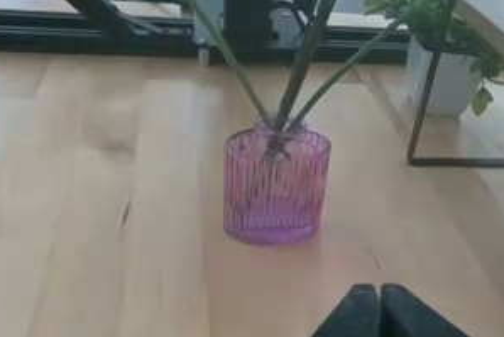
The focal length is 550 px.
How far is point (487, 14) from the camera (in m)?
0.358
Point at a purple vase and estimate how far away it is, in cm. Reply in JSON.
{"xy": [276, 161], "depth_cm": 32.1}
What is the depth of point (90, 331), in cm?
29.4
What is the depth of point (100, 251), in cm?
34.4
